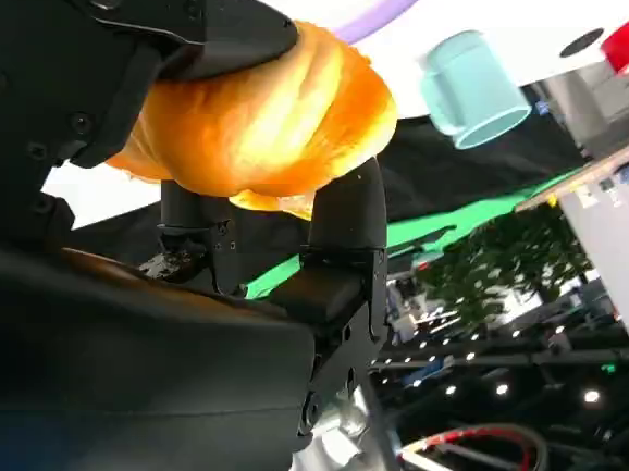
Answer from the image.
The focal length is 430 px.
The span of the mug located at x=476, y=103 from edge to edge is 8.1 cm.
